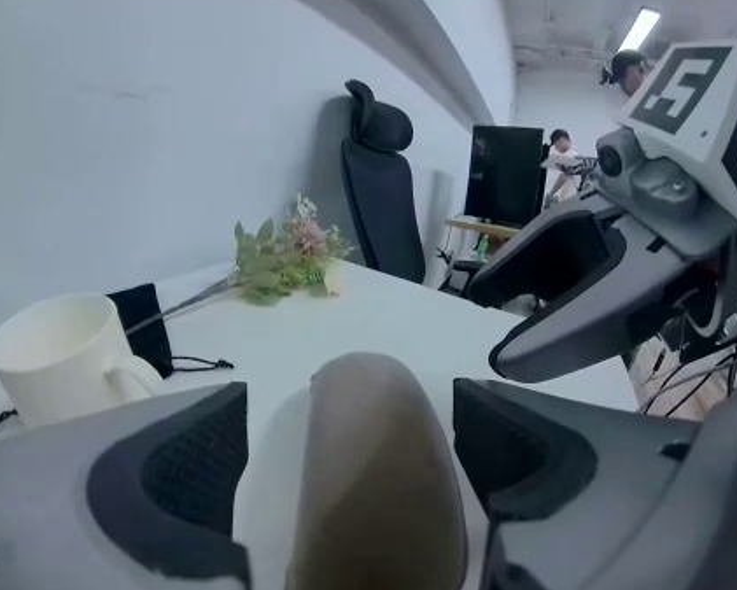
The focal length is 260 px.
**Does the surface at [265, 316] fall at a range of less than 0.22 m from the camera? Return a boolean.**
False

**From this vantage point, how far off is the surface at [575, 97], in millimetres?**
The surface at [575, 97] sits about 2305 mm away.

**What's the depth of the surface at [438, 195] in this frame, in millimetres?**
It's 1422 mm away.

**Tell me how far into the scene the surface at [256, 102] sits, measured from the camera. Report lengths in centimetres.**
Its depth is about 41.1 cm.

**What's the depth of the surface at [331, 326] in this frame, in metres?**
Looks like 0.305 m.

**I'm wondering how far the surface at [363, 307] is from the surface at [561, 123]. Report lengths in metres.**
Roughly 3.988 m in a straight line.

